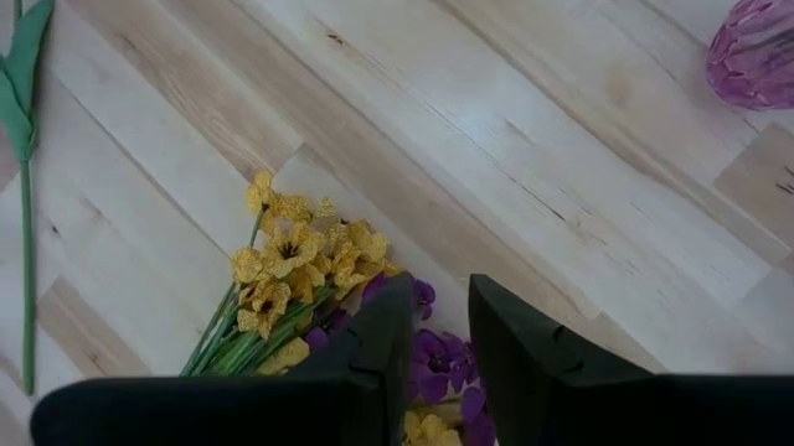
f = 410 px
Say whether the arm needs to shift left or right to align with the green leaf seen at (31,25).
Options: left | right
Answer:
left
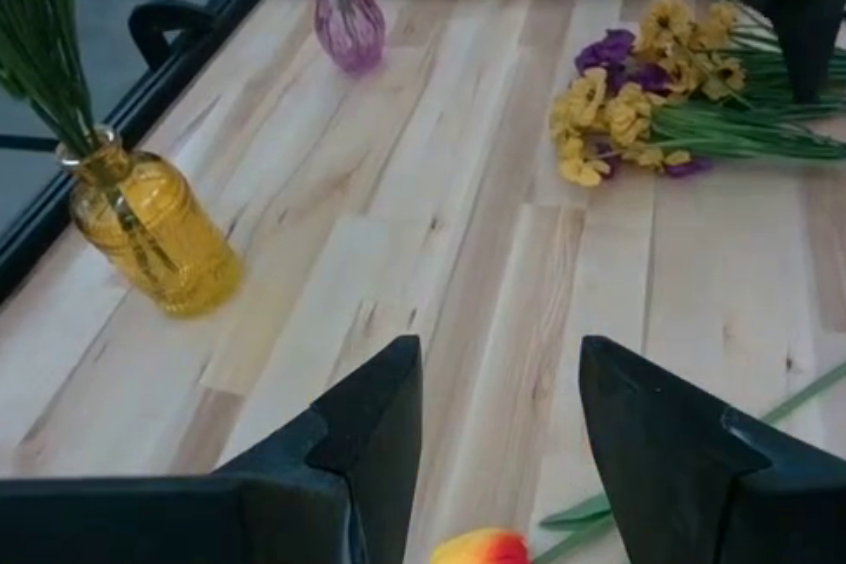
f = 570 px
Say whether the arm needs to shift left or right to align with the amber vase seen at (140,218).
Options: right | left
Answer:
left
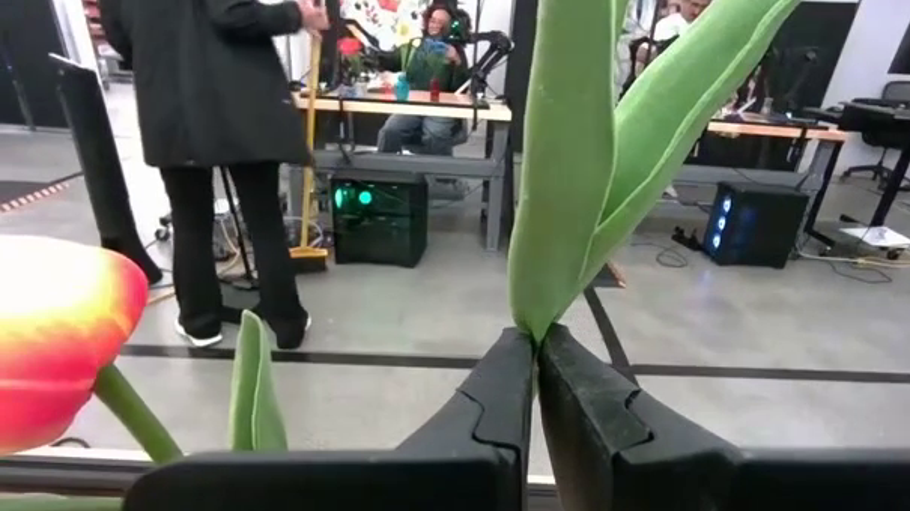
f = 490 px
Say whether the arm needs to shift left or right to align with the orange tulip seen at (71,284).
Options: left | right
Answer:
left
